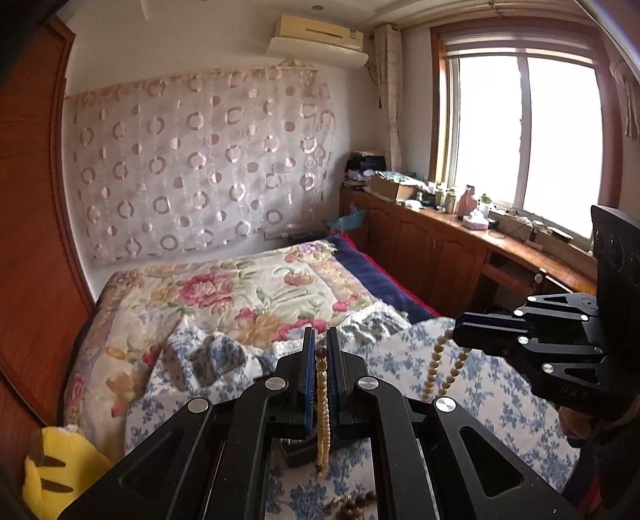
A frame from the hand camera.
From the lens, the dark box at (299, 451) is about 0.2 meters away.
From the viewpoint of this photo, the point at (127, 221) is 1.5 meters away.
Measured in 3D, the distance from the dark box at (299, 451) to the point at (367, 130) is 2.5 meters.
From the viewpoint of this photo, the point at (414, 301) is 1.0 meters away.
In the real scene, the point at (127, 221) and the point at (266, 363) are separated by 1.8 meters, point to point.
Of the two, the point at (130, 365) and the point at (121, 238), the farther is the point at (121, 238).
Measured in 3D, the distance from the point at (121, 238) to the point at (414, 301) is 2.2 meters.
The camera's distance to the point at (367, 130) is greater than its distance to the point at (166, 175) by 0.6 meters.
